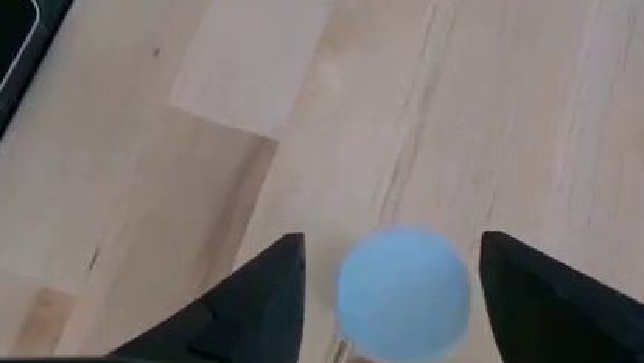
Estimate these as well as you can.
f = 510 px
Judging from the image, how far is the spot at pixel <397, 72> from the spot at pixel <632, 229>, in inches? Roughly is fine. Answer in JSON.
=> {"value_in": 4}
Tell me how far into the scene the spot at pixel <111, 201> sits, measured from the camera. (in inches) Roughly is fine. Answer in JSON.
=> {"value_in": 7}
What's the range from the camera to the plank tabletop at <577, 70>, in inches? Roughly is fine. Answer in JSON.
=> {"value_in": 7}
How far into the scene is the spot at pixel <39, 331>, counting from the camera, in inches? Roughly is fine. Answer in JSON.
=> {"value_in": 6}
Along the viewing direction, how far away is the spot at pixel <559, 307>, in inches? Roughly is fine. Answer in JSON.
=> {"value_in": 3}
